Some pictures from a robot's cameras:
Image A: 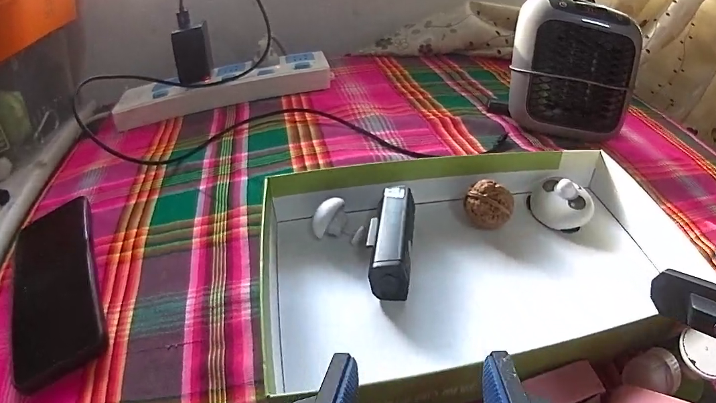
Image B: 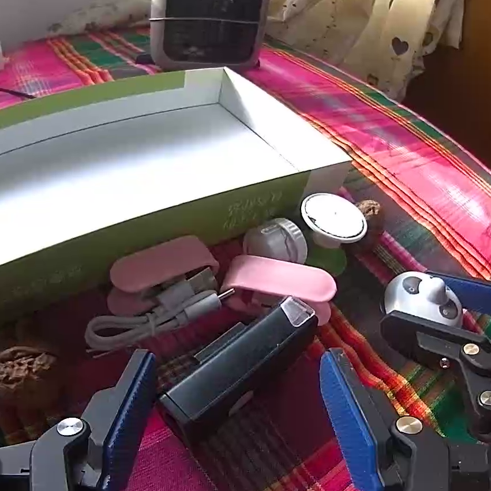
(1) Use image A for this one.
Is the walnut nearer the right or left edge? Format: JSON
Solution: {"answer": "right"}
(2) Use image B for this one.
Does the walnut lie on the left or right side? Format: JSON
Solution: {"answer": "left"}
